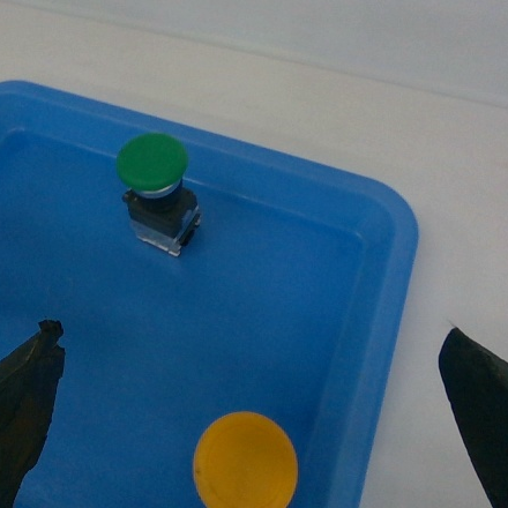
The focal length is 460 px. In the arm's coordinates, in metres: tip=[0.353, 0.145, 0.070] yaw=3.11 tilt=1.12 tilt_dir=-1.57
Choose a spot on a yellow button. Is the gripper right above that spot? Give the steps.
Yellow button: at (245, 460)
Spot straight below the gripper: (249, 433)
Gap right in the image ≈ -0.002 m
Gap up in the image ≈ -0.010 m
Image right, in the arm's axes = (cos(yaw), sin(yaw)) = (cos(3.11), sin(3.11)) = (-1.000, 0.032)
Image up, in the arm's axes = (-sin(yaw), cos(yaw)) = (-0.032, -1.000)
Move = gap right * image right + gap up * image up = -0.002 * (-1.000, 0.032) + (-0.010) * (-0.032, -1.000) = (0.002, 0.010) m
Target = tip + move = (0.353, 0.145) + (0.002, 0.010) = (0.355, 0.155) m
Length of the move = sqrt(0.002^2 + 0.010^2) = 0.010 m
Lined up (within 0.02 m)? 0.010 < 0.02, so yes
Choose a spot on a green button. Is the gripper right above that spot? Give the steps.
Green button: at (151, 162)
Spot straight below the gripper: (249, 433)
Gap right in the image ≈ -0.047 m
Gap up in the image ≈ 0.134 m
Image right, in the arm's axes = (cos(yaw), sin(yaw)) = (cos(3.11), sin(3.11)) = (-1.000, 0.032)
Image up, in the arm's axes = (-sin(yaw), cos(yaw)) = (-0.032, -1.000)
Move = gap right * image right + gap up * image up = -0.047 * (-1.000, 0.032) + 0.134 * (-0.032, -1.000) = (0.043, -0.136) m
Target = tip + move = (0.353, 0.145) + (0.043, -0.136) = (0.396, 0.009) m
Length of the move = sqrt(0.043^2 + (-0.136)^2) = 0.143 m
Lined up (within 0.02 m)? 0.143 >= 0.02, so no
